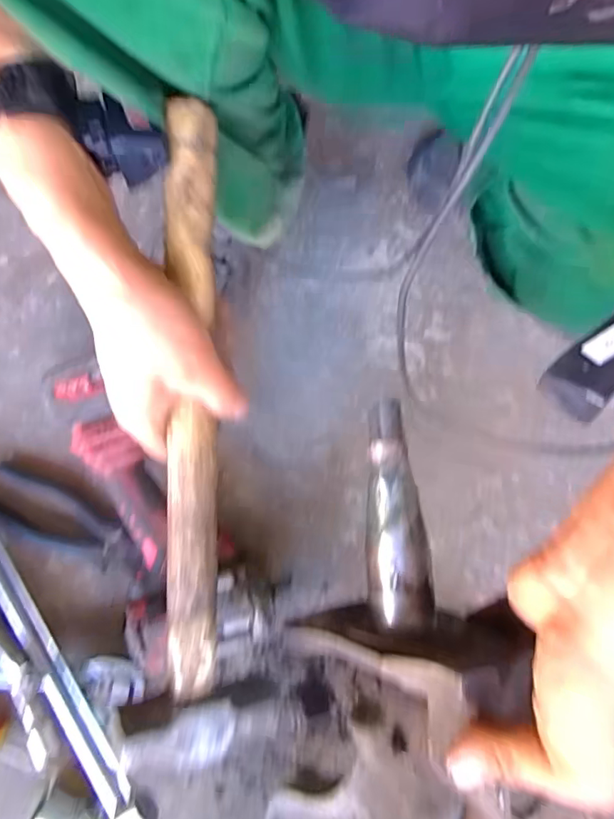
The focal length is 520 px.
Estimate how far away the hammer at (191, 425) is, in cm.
31.2
